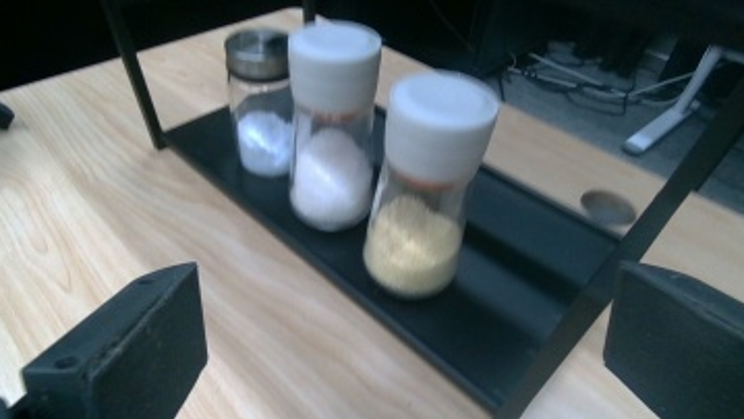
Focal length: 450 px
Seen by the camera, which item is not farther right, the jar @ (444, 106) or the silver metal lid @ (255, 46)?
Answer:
the silver metal lid
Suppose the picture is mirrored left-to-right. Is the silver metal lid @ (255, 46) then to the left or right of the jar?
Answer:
right
